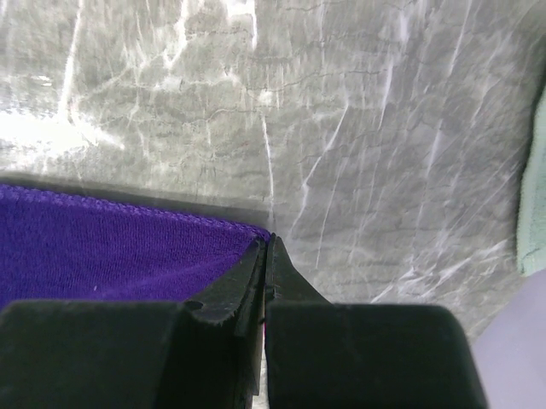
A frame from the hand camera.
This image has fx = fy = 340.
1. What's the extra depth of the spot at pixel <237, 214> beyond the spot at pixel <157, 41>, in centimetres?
3.9 cm
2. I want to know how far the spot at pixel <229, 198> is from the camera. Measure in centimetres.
14.1 cm
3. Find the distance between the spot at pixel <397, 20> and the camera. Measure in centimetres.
11.6 cm
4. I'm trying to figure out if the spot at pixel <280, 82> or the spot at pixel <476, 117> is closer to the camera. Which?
the spot at pixel <280, 82>
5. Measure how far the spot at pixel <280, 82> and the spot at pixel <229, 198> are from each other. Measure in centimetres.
5.1 cm
